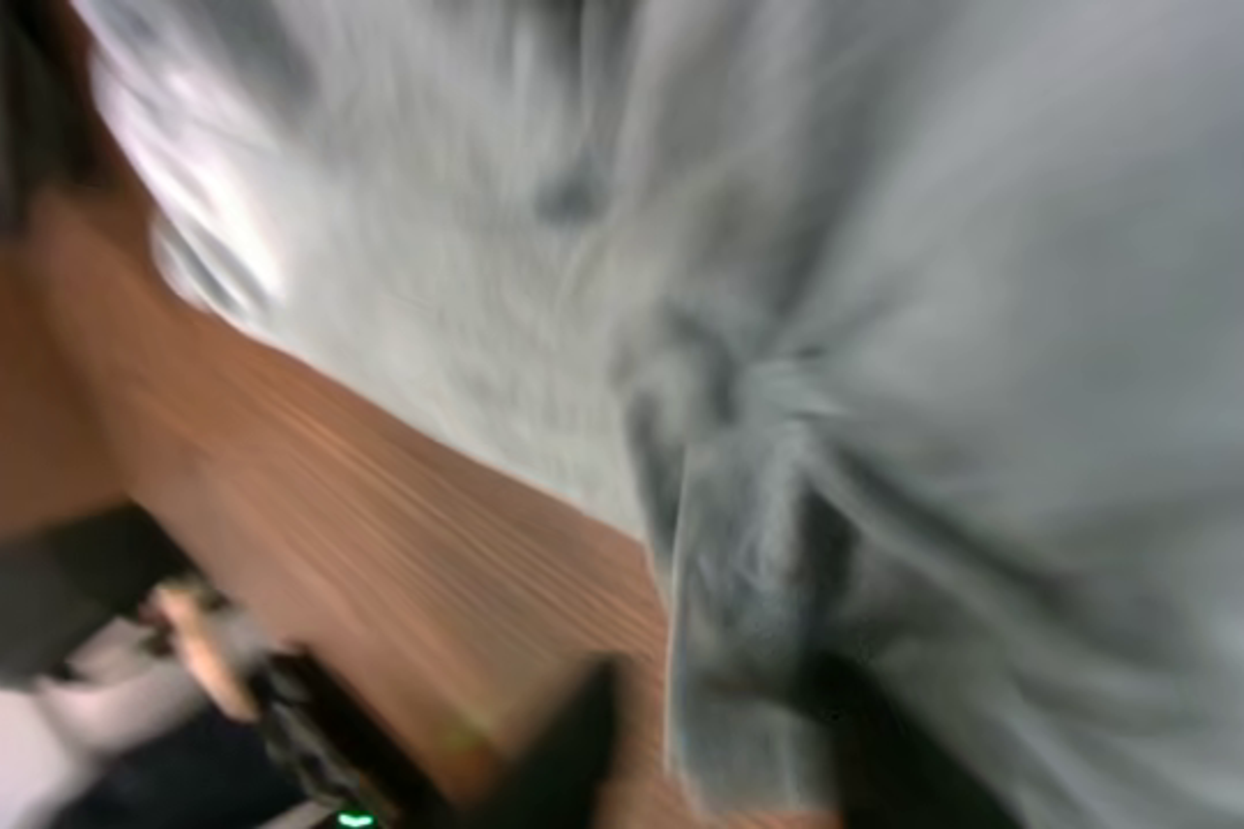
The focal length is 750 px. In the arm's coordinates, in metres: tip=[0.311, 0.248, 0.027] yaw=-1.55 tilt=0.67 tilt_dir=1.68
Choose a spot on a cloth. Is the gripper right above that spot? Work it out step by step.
Cloth: at (996, 261)
Where the gripper would land: (833, 575)
Offset right in the picture ≈ 0.015 m
Offset up in the picture ≈ 0.051 m
Picture right, in the arm's axes = (cos(yaw), sin(yaw)) = (cos(-1.55), sin(-1.55)) = (0.021, -1.000)
Picture up, in the arm's axes = (-sin(yaw), cos(yaw)) = (1.000, 0.021)
Move = offset right × picture right + offset up × picture up = 0.015 × (0.021, -1.000) + 0.051 × (1.000, 0.021) = (0.051, -0.014) m
New position = tip + move = (0.311, 0.248) + (0.051, -0.014) = (0.362, 0.234) m
Distance to move = √(0.051² + (-0.014)²) = 0.053 m
Lined up (within 0.02 m)? 0.053 ≥ 0.02, so no
